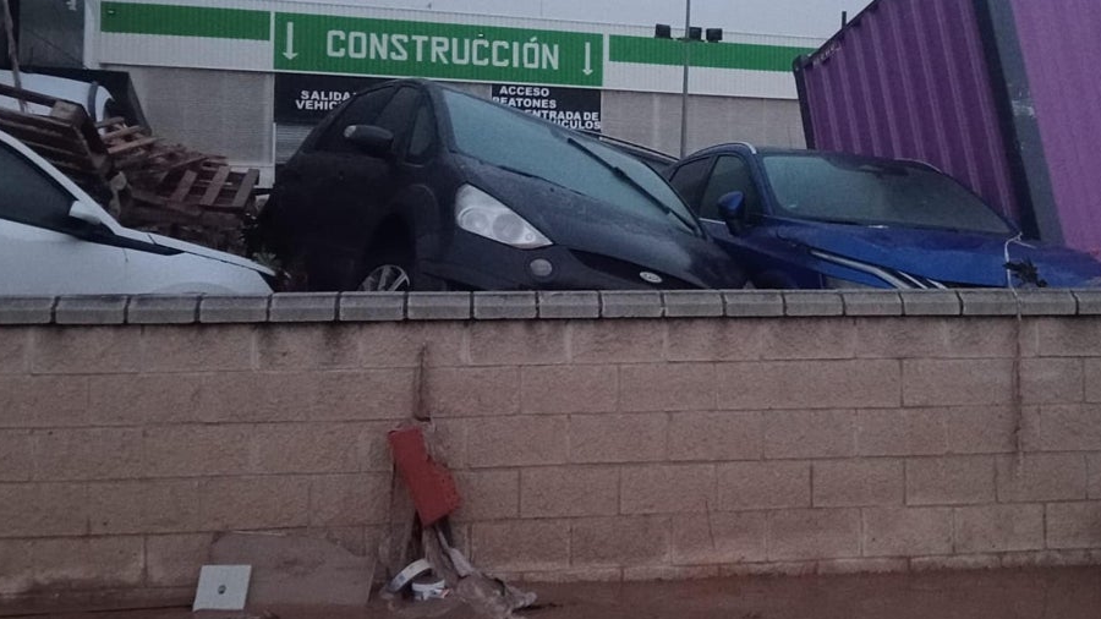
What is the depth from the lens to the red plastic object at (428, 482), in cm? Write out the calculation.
Edge pixels: (401, 425), (445, 520)
Actual size parallel to the image plane ≈ 39.1 cm
Size in the image = √((445 − 401)² + (520 − 425)²) = 105 px
Focal length ≈ 1410 px
Distance = focal length × actual size / size in the image = 1410 × 39.1 / 105 = 525.1 cm
